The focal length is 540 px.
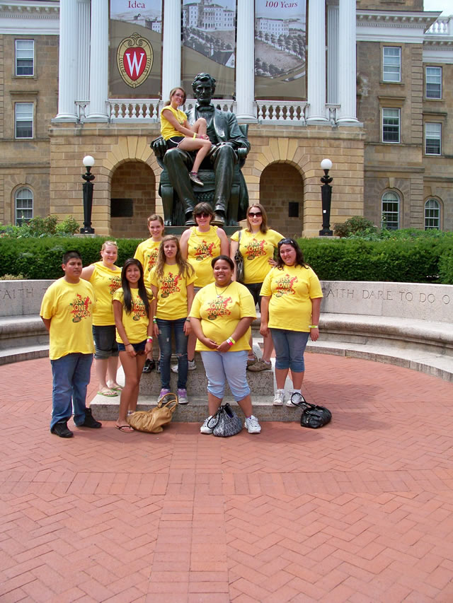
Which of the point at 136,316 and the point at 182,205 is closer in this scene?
the point at 136,316

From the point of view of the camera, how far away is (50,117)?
32.8 metres

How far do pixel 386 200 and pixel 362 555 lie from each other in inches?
1277

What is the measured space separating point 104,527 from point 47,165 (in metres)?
32.4

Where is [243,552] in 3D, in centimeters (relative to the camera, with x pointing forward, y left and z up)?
(308, -10, -142)

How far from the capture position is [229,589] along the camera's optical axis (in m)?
2.74

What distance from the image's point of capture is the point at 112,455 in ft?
14.9

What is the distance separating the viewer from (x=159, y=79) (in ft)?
88.1

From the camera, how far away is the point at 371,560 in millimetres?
2992

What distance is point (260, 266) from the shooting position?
611 cm

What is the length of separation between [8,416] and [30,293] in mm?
4809

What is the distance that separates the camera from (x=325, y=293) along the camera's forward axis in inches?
428

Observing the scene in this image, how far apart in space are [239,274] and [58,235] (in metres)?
16.2

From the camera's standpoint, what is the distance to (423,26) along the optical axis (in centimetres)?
3288

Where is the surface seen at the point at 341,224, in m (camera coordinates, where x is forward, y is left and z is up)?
(25.36, -5.36, 3.59)

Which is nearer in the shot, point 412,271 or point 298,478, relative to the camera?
point 298,478

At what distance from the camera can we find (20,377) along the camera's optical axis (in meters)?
7.51

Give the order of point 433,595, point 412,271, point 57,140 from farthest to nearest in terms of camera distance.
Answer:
1. point 57,140
2. point 412,271
3. point 433,595

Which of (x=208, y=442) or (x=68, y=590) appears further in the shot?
(x=208, y=442)

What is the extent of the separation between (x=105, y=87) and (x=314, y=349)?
69.7ft

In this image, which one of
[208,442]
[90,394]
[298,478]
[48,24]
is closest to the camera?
[298,478]

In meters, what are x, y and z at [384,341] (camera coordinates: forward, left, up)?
(9.21, -2.68, -0.68)

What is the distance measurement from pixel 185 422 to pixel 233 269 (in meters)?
1.64
